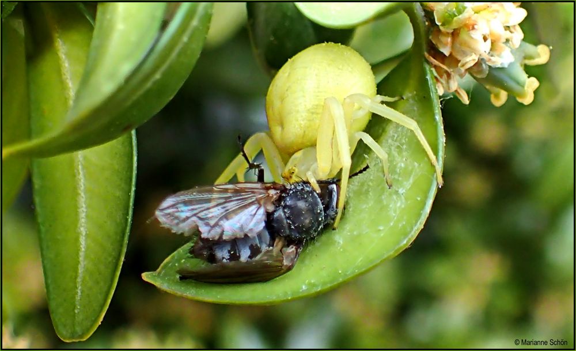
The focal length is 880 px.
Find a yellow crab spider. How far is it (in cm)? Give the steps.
Location: (321, 119)
Opposite edges: (216, 181), (375, 89)
Size in pixels = √((375 - 216)² + (181 - 89)²) = 184 px
Actual size ≈ 1.2 cm
Distance from the camera = focal length × actual size / size in pixels = 880 × 1.2 / 184 = 5.7 cm
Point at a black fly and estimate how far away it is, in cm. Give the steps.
Location: (249, 225)
Opposite edges: (162, 225), (366, 168)
Size in pixels = √((366 - 162)² + (225 - 168)²) = 212 px
Actual size ≈ 1.3 cm
Distance from the camera = focal length × actual size / size in pixels = 880 × 1.3 / 212 = 5.4 cm
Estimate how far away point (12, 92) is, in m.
0.049
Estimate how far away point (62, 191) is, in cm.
4.9
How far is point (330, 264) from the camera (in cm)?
4.7
